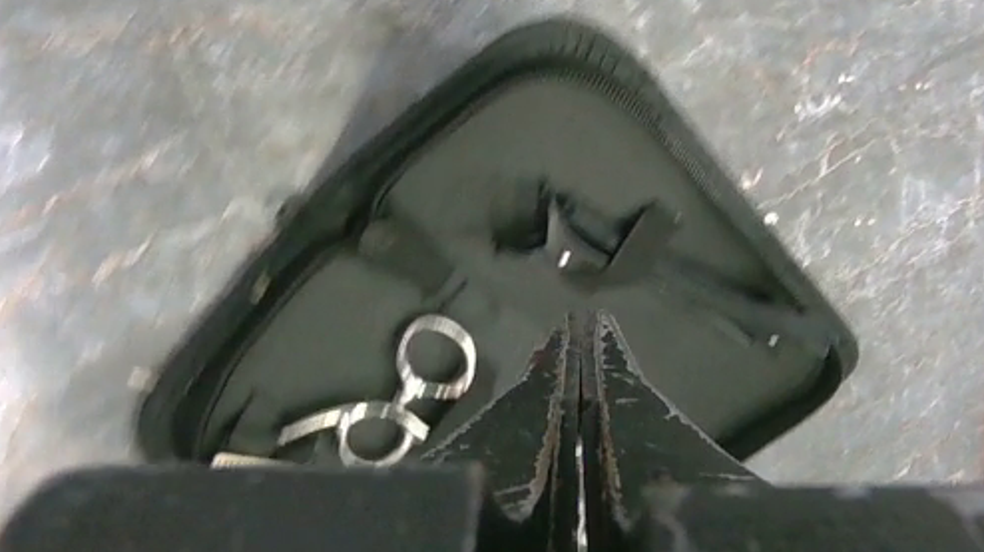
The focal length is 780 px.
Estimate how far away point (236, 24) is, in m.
0.217
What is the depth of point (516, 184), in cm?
25.4
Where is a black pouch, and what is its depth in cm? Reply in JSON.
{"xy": [542, 190], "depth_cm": 25.4}
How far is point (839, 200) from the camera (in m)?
0.382
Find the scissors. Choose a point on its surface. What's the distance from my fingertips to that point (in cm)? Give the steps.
Where the fingertips would meet: pixel (582, 325), depth ≈ 14.9 cm
Scissors: pixel (337, 419), depth ≈ 25.3 cm
Ahead = object depth - fingertip depth = 25.3 - 14.9 = 10.4 cm
Right of the fingertips ≈ -8.1 cm
Down from the fingertips ≈ 4.4 cm
Distance = sqrt(ahead^2 + right^2 + down^2) = sqrt(10.4^2 + (-8.1)^2 + 4.4^2) = 13.9 cm
